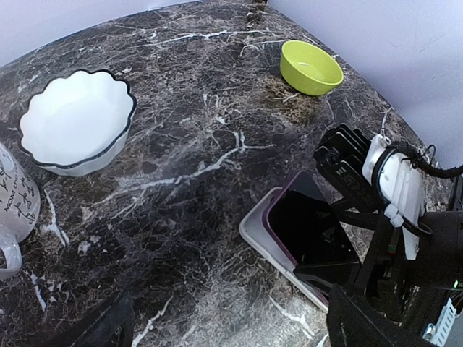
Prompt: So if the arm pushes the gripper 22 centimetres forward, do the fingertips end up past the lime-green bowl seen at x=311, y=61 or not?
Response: No

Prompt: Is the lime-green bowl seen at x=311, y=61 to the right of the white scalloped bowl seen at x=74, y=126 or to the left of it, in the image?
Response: Right

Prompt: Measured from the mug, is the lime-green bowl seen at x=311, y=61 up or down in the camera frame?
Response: Up

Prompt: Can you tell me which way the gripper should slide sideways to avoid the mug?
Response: Right

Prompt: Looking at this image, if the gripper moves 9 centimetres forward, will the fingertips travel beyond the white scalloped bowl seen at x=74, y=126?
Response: No

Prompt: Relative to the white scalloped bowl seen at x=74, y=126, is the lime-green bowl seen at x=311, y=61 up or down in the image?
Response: Up

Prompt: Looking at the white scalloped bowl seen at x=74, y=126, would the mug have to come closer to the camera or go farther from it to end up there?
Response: Farther

